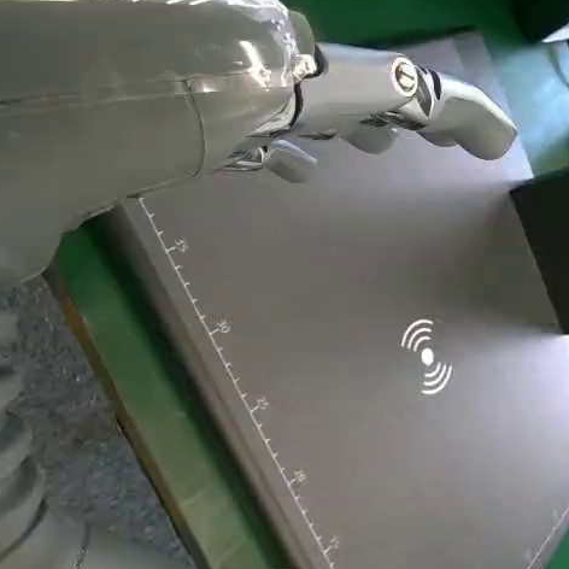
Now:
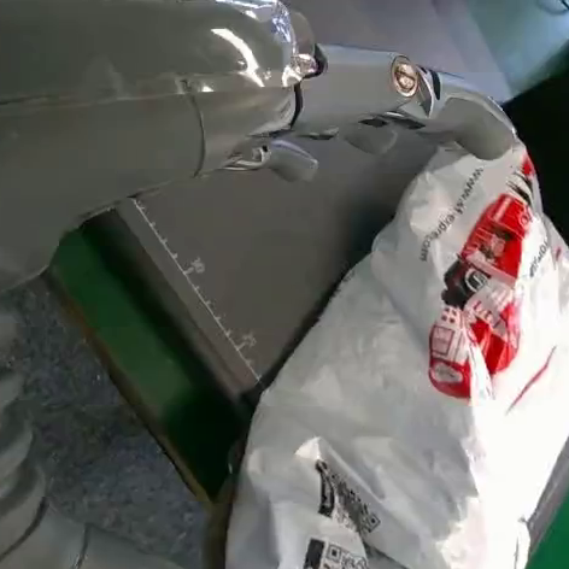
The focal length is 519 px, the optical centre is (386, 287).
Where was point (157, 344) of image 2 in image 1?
[171, 398]
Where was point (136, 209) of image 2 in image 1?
[172, 267]
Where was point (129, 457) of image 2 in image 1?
[98, 463]
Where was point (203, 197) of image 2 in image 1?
[235, 259]
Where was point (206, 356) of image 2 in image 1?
[219, 417]
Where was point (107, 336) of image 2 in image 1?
[125, 387]
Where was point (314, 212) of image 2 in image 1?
[337, 280]
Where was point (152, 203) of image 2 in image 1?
[187, 262]
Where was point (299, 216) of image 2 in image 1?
[323, 283]
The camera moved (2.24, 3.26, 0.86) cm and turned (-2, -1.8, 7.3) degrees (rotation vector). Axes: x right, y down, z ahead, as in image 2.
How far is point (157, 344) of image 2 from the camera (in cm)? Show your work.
Same point in image 1: (171, 398)
Lens distortion: small
Without the rotation = (171, 398) rotated by (2, 1.8, -7.3) degrees = (206, 403)
Shift in y = 403 - 344 = 59 px
Pixels from centre = 403 - 287 = 116 px
Depth = (focal length · move down - pixels from centre · move ahead) / shift = (519 · 3.26 - 116 · 0.86) / 59 = (1691.94 - 99.76) / 59 = 1592.18 / 59 = 27.0 cm
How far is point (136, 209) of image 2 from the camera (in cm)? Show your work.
Same point in image 1: (172, 267)
Lens distortion: small
Without the rotation = (172, 267) rotated by (2, 1.8, -7.3) degrees = (189, 275)
Shift in y = 275 - 209 = 66 px
Pixels from centre = 275 - 287 = -12 px
Depth = (focal length · move down - pixels from centre · move ahead) / shift = (519 · 3.26 - (-12) · 0.86) / 66 = (1691.94 - (-10.32)) / 66 = 1702.26 / 66 = 25.8 cm
